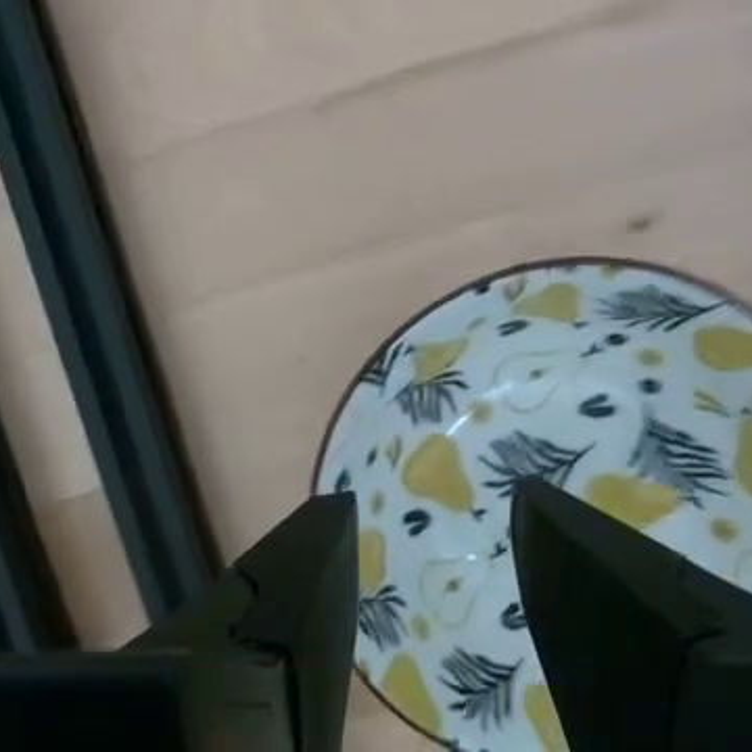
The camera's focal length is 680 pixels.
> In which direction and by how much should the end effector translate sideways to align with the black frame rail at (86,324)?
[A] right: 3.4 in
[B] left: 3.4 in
B
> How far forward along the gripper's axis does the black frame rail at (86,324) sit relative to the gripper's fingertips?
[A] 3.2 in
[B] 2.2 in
A
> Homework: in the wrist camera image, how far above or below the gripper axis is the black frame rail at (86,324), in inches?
up: 0.3 in
